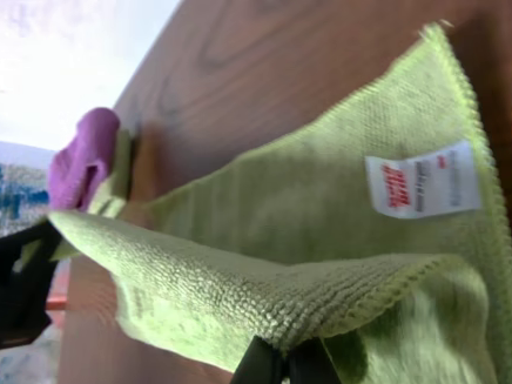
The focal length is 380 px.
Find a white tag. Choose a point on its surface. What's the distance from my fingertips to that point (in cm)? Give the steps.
Where the fingertips would meet: pixel (280, 349), depth ~ 9.5 cm
White tag: pixel (424, 186), depth ~ 12.5 cm
Ahead = object depth - fingertip depth = 12.5 - 9.5 = 3.0 cm
Right of the fingertips ~ 4.7 cm
Down from the fingertips ~ -4.3 cm
Straight-line distance = sqrt(ahead**2 + right**2 + down**2) = sqrt(3.0**2 + 4.7**2 + (-4.3)**2) = 7.0 cm
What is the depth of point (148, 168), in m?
0.419
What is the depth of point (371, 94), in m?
0.150
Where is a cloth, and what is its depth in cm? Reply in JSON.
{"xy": [281, 246], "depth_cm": 18.9}
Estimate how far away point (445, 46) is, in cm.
12.3
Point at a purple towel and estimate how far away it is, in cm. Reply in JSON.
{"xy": [80, 166], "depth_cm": 44.4}
